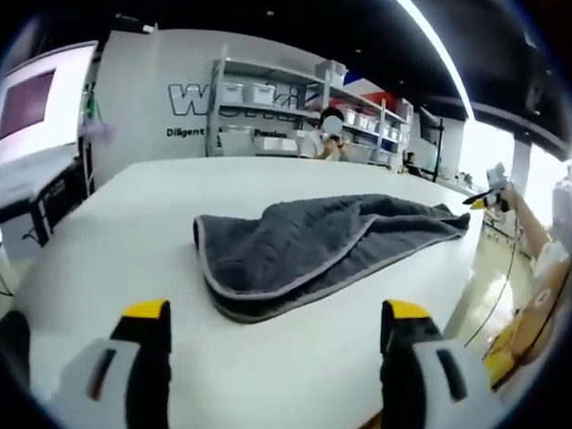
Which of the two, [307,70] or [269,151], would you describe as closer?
[269,151]

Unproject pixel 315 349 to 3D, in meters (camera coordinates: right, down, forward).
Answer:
(0.024, 0.106, 0.126)

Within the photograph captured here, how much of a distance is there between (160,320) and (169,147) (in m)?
2.748

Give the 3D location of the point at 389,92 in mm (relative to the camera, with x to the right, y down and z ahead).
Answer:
(2764, -3233, 3938)

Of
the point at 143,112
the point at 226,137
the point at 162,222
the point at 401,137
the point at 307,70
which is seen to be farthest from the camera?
the point at 401,137

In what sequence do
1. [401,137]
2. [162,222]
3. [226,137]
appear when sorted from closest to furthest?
[162,222]
[226,137]
[401,137]

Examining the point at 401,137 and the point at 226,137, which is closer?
the point at 226,137

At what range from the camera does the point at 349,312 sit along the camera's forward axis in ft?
0.538

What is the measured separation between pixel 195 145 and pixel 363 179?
92.34 inches

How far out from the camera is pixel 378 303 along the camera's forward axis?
17.4cm

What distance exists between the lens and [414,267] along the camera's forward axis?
23.5cm

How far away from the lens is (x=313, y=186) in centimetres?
60.1

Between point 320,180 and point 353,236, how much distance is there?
0.461 m

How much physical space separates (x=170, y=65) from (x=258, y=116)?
1.567m

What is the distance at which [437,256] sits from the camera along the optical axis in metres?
0.264

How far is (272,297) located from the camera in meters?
0.158

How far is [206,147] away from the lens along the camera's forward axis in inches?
97.12

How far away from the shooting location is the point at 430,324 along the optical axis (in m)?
0.066

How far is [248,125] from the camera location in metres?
2.642

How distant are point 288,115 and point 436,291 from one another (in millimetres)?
3192

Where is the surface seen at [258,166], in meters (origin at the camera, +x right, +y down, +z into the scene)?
(-0.122, -0.216, 0.860)

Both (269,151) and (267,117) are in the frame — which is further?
(267,117)

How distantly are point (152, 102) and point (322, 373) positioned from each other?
287.2 cm
